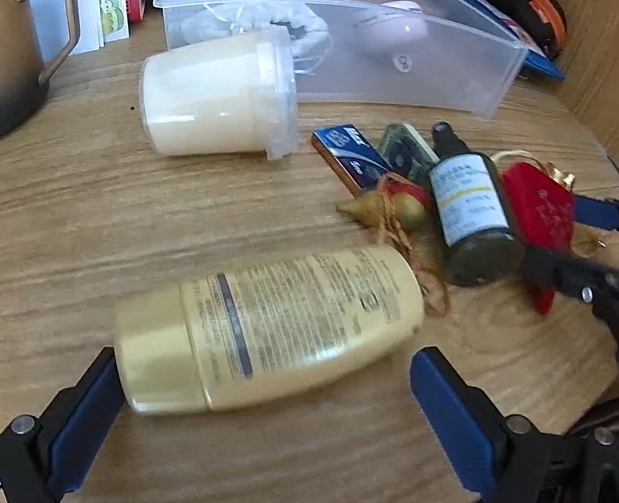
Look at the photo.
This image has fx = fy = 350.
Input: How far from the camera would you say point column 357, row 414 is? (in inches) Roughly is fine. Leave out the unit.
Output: 5
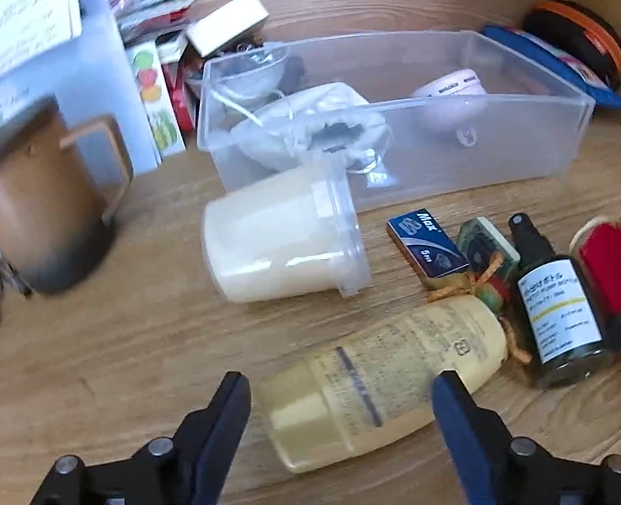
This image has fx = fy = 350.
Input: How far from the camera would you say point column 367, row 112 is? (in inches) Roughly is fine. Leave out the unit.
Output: 6
